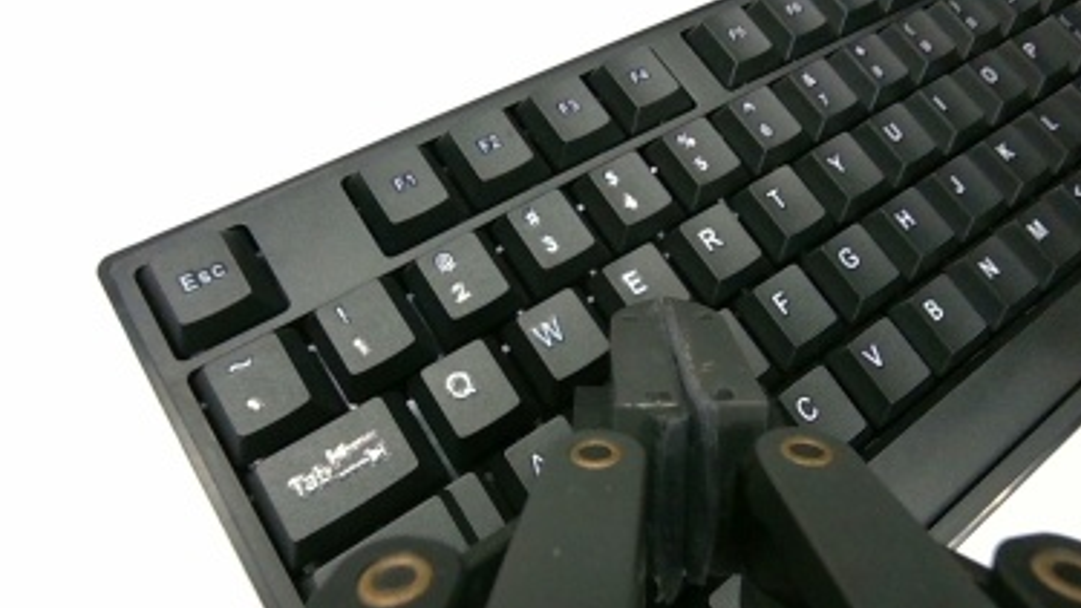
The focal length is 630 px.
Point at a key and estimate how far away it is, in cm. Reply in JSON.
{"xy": [208, 286], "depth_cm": 10.6}
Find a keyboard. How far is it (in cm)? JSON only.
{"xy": [324, 257], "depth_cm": 11.4}
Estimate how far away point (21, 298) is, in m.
0.121
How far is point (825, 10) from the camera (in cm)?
15.9
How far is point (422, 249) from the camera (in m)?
0.118
